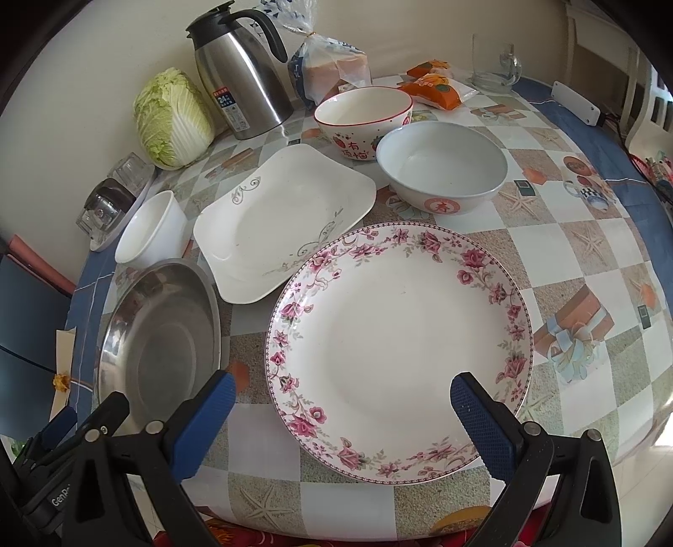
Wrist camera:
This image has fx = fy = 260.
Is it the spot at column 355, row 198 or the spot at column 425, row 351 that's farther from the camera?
the spot at column 355, row 198
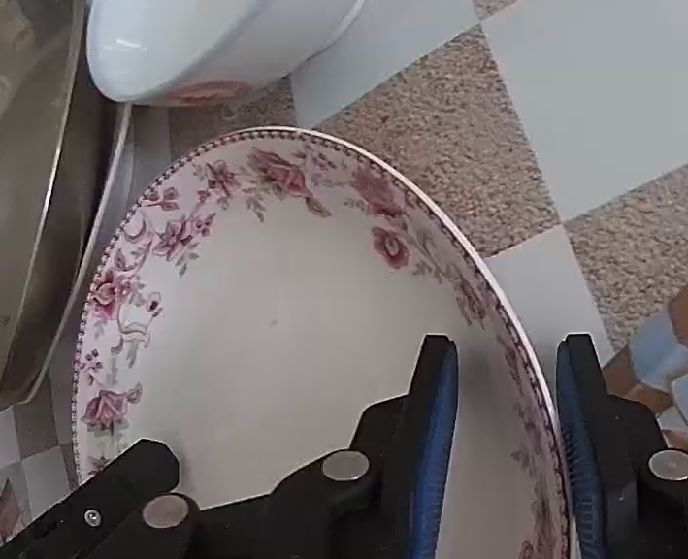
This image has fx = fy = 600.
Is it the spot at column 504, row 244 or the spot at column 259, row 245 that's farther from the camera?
the spot at column 259, row 245
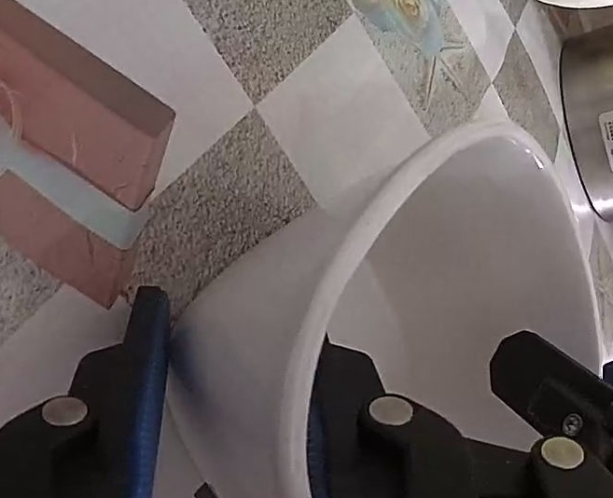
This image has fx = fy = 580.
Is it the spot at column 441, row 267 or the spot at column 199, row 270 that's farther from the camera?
the spot at column 441, row 267
